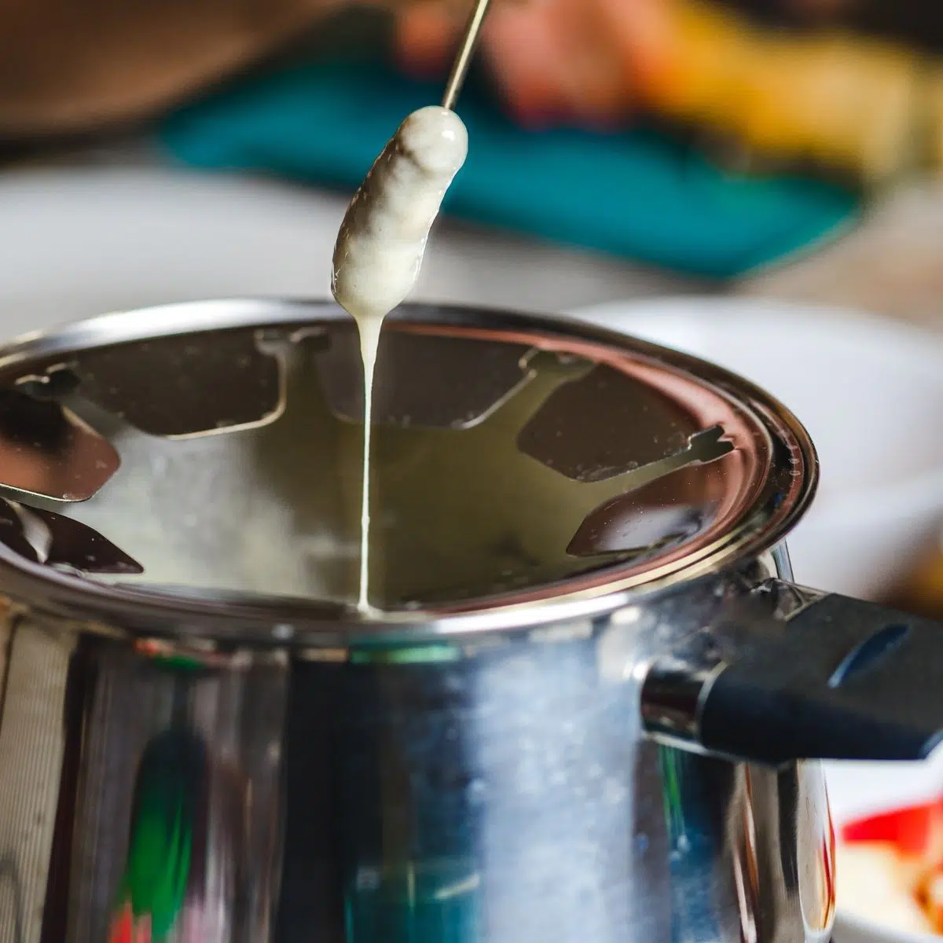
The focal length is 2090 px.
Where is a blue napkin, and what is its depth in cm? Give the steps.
Location: (513, 170)
Endpoints: (183, 108), (834, 231)
Apparent size = √((834 − 183)² + (231 − 108)²) = 663 px
Actual size ≈ 22.0 cm
Depth = focal length × actual size ÷ apparent size = 2090 × 22.0 ÷ 663 = 69.4 cm
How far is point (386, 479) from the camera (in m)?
0.39
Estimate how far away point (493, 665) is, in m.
0.34
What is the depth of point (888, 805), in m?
0.43
